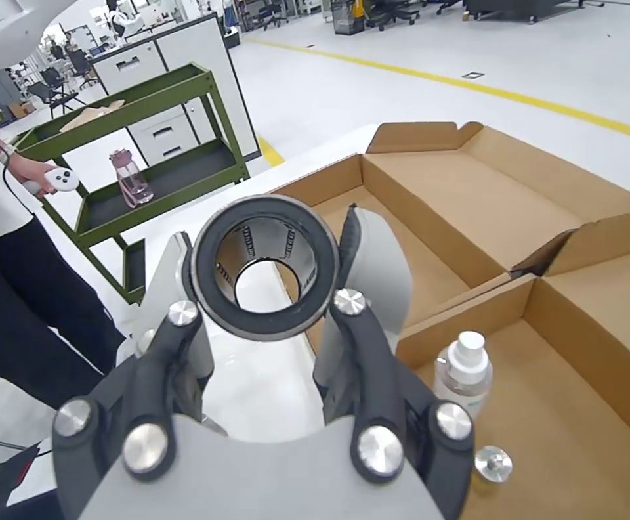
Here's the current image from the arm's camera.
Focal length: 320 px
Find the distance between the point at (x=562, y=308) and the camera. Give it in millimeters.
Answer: 306
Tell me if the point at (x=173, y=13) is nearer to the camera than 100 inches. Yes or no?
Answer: no
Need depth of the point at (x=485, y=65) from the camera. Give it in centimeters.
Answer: 250.4
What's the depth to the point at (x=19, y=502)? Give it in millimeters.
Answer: 546
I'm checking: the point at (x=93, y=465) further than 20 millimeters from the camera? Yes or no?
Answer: yes
